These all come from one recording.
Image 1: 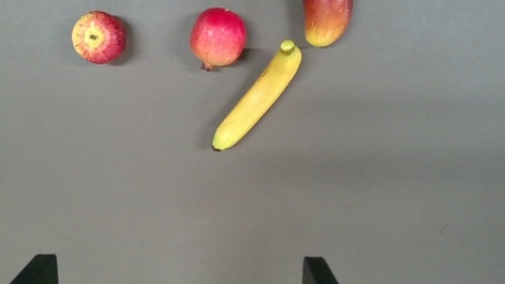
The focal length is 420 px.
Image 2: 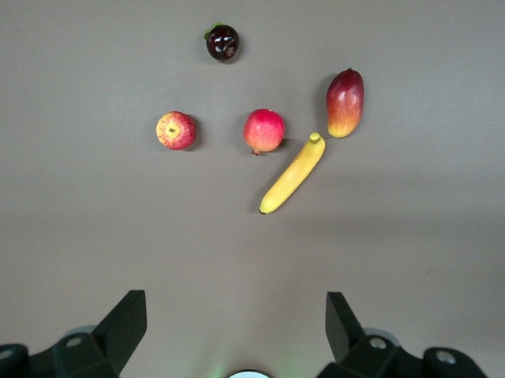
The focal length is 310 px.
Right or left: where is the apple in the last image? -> Left
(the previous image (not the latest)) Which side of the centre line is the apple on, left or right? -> Left
